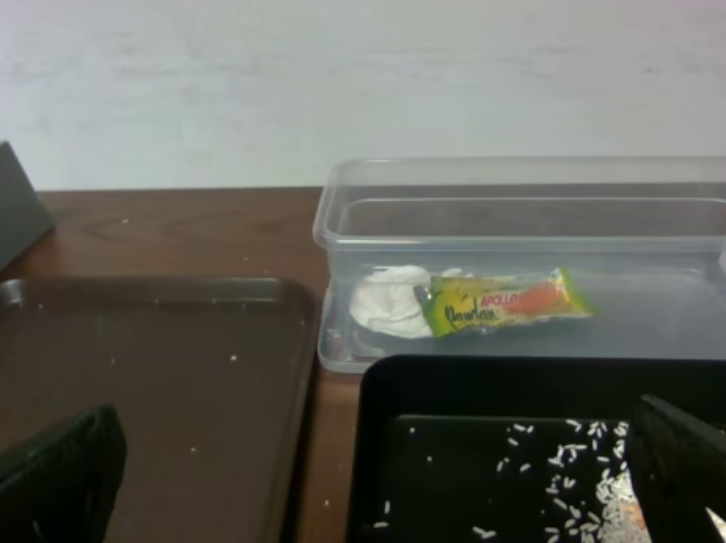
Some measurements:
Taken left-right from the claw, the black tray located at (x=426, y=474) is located 33 mm right.
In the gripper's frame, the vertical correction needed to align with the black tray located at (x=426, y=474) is 150 mm down.
